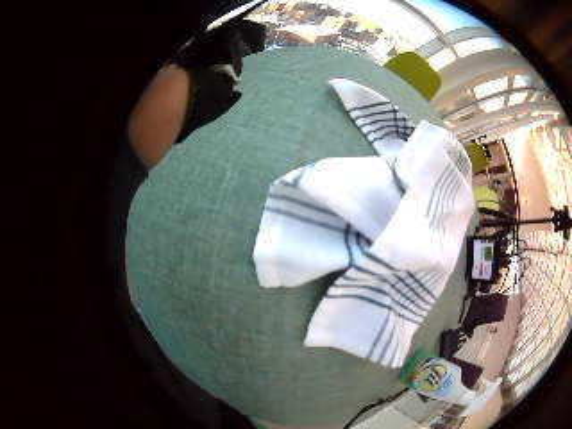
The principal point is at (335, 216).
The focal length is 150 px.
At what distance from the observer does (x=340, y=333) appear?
0.096 meters

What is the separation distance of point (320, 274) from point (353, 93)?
0.577ft

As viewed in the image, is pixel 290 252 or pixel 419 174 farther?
pixel 419 174

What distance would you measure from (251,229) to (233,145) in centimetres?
6.9

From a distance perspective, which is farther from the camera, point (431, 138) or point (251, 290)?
point (431, 138)

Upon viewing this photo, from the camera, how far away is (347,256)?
3.72 inches

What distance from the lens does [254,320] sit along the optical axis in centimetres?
7.7

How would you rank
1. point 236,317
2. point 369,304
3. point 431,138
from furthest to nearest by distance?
point 431,138 → point 369,304 → point 236,317

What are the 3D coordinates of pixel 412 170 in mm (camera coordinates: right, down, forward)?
(80, -47, 135)

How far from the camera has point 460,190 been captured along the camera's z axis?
0.523 ft

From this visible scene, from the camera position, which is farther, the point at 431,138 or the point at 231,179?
the point at 431,138

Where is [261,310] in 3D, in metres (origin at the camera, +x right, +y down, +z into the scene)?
(-0.052, 0.067, 0.081)

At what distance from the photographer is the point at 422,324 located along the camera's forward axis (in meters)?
0.173

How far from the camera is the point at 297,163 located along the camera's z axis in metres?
0.107

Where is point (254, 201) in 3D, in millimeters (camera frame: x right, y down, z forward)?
(-55, -10, 91)

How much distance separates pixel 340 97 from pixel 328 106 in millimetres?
18

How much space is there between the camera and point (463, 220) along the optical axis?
0.174 meters

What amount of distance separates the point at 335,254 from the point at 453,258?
0.197m

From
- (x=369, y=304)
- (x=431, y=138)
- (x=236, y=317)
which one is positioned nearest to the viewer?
(x=236, y=317)

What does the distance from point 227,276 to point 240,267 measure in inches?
0.48

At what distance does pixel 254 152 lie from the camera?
9.5 centimetres

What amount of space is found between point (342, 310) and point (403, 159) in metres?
0.149

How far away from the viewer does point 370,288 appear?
0.358ft
